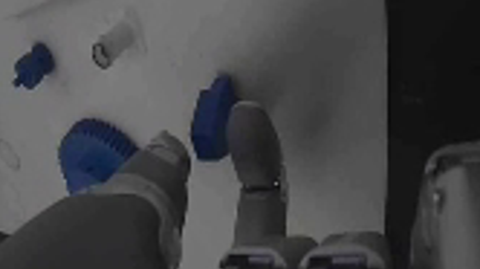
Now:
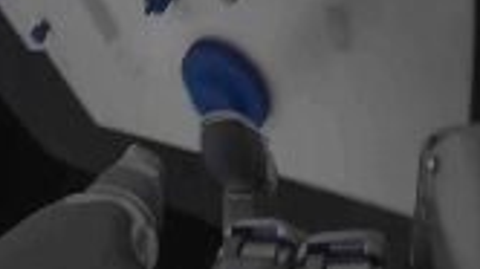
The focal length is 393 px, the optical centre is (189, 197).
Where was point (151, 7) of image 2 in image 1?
[22, 79]
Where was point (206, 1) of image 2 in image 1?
[82, 71]
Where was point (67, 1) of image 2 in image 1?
out of view
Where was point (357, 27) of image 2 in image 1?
[250, 91]
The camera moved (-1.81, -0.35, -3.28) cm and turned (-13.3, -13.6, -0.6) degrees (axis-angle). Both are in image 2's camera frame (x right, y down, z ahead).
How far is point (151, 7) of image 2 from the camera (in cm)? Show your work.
Same point in image 1: (22, 79)
Lens distortion: too large to triangulate
Depth by eye: about 21.2 cm
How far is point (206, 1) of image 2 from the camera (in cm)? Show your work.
Same point in image 1: (82, 71)
Lens distortion: too large to triangulate
Depth by eye: about 20.9 cm
